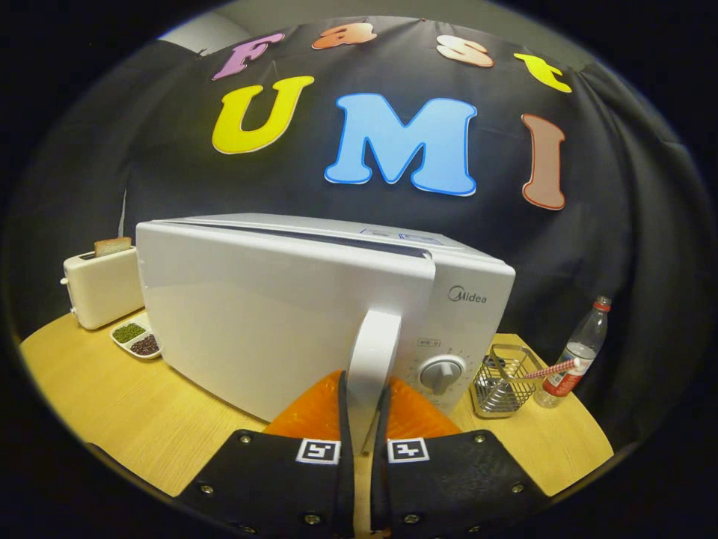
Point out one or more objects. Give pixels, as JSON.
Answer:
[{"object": "door handle", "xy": [372, 352]}, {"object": "table", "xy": [125, 404]}]

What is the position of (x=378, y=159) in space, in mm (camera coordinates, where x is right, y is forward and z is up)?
(45, 513, 294)

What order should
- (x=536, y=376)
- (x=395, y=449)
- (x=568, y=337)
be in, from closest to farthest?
(x=395, y=449), (x=536, y=376), (x=568, y=337)

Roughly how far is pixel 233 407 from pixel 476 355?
0.296m

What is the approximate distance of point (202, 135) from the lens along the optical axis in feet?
1.766

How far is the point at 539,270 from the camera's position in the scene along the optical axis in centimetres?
48.2

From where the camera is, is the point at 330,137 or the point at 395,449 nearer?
the point at 395,449

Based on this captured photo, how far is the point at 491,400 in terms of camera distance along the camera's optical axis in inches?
9.86

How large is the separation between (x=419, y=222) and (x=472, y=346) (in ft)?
1.332

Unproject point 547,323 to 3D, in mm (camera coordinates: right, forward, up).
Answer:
(501, 496, -157)

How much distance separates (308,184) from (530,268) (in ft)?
1.925

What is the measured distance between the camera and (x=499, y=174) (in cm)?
46.1

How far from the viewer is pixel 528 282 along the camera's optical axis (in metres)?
0.496

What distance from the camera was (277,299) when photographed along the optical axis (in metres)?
0.151

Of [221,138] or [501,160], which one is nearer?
[501,160]

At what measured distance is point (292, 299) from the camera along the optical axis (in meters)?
0.148

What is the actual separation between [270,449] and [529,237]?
625 millimetres

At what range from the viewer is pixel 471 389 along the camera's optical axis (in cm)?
30.2
